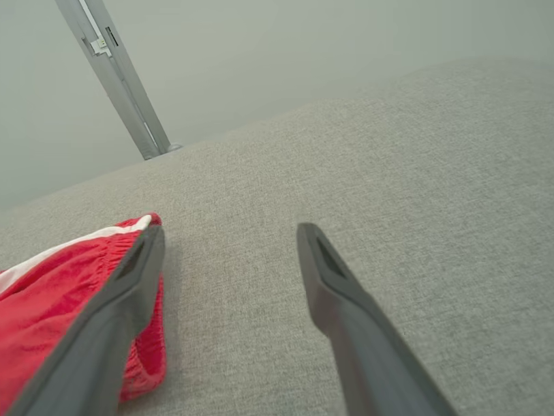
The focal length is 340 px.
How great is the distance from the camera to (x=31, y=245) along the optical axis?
0.30 m

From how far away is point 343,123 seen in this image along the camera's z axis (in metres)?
0.34

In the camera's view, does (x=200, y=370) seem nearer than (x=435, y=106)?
Yes

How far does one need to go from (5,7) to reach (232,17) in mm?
413

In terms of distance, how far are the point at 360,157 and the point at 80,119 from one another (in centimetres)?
62.4

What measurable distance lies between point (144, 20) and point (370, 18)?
42.7cm

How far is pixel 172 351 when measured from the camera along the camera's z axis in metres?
0.18

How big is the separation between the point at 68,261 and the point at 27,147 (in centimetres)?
61.4

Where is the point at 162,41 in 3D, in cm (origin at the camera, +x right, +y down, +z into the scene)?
(-21.8, -32.0, 61.6)

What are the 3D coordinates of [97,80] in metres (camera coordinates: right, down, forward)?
(-0.358, -0.258, 0.621)

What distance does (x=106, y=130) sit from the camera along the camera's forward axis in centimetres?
68.3

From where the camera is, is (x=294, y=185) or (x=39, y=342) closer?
(x=39, y=342)

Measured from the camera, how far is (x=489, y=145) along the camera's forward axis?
0.27 metres

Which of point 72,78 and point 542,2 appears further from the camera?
point 542,2

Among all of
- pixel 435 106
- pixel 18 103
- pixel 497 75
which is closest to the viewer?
pixel 435 106

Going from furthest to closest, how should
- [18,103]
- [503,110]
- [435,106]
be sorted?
[18,103]
[435,106]
[503,110]

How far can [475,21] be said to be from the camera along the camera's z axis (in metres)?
0.72

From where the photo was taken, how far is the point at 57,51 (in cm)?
57.5

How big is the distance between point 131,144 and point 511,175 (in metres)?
0.68

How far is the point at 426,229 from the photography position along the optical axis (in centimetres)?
21.5

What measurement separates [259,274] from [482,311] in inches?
4.42

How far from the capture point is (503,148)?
26.0 centimetres

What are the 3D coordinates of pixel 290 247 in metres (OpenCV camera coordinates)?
(0.008, 0.026, 0.223)
